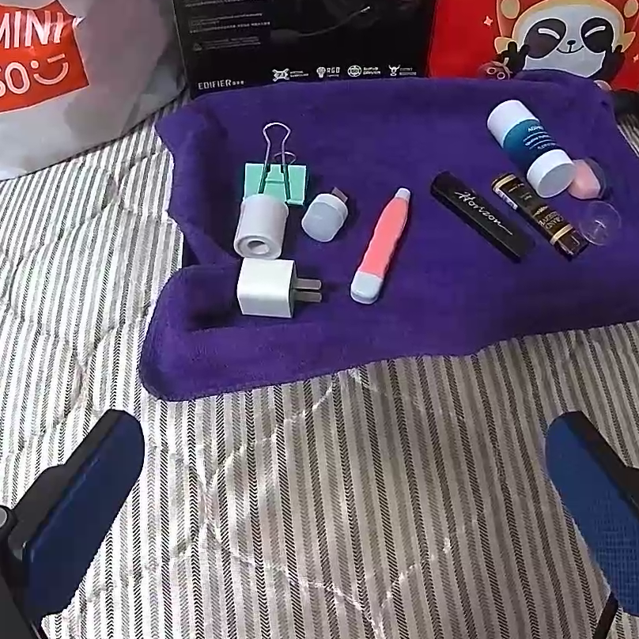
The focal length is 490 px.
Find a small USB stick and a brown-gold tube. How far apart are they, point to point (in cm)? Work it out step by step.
Small USB stick: pixel (326, 216), depth ≈ 29.3 cm
Brown-gold tube: pixel (539, 216), depth ≈ 30.9 cm
Offset across the image ≈ 14.4 cm
Depth offset = 30.9 - 29.3 = 1.6 cm
Straight-line distance = sqrt(offset across the image^2 + depth offset^2) = sqrt(14.4^2 + 1.6^2) = 14.5 cm
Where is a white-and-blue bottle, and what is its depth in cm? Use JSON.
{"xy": [531, 147], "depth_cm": 31.9}
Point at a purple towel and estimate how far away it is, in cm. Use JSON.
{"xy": [417, 329], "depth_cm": 23.9}
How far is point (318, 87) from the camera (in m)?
0.347
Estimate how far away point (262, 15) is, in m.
0.337
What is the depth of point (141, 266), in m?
0.297
